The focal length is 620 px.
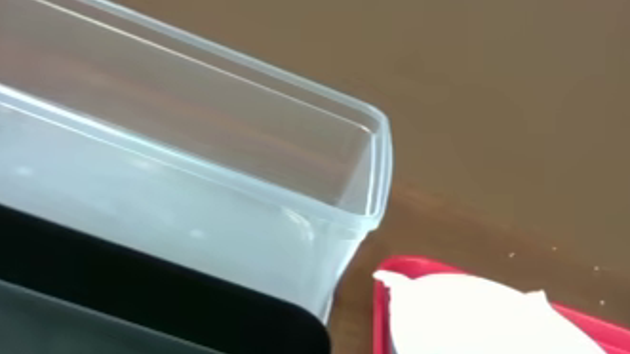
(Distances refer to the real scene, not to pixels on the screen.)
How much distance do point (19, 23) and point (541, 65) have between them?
0.43 meters

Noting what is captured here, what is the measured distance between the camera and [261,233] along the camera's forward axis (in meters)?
0.31

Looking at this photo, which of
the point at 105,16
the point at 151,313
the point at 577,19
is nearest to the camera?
the point at 151,313

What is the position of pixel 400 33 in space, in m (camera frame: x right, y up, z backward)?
(0.079, 0.130, -0.572)

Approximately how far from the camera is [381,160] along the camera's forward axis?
388 mm

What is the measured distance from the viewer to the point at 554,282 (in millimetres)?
548

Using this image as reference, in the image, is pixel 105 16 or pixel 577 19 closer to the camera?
pixel 105 16

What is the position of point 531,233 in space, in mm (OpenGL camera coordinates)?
(228, -59, -631)

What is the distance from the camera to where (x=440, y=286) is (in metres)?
0.43

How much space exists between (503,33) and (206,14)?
0.27m

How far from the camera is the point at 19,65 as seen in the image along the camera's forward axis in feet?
1.56

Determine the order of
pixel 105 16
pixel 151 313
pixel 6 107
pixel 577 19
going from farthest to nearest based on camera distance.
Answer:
pixel 577 19 > pixel 105 16 > pixel 151 313 > pixel 6 107

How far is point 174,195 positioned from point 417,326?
18.0 cm

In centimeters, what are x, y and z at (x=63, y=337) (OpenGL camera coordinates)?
(-12.4, -8.0, -31.0)

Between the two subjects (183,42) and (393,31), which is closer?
(183,42)

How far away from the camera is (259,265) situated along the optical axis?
32.4cm

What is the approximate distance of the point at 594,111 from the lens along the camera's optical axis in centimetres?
58.1

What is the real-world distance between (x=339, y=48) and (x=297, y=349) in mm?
332

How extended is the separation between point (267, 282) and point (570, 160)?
39.7 cm

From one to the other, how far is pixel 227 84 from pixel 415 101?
20.6 cm

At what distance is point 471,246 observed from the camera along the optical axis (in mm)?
557

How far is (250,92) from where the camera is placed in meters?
0.47

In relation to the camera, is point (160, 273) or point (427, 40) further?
point (427, 40)
